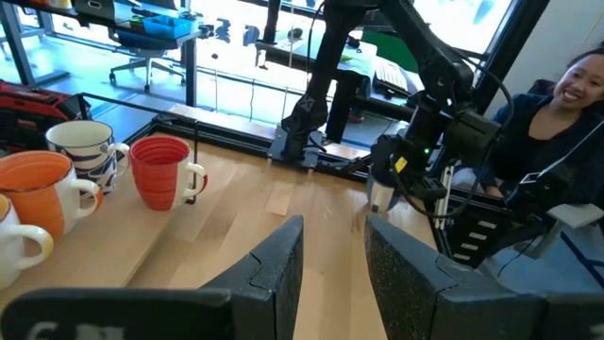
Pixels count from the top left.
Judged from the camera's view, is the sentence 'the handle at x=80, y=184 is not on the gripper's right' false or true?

True

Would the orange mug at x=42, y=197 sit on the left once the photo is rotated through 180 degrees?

No

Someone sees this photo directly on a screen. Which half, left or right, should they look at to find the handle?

Left

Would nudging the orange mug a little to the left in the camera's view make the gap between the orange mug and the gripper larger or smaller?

Larger

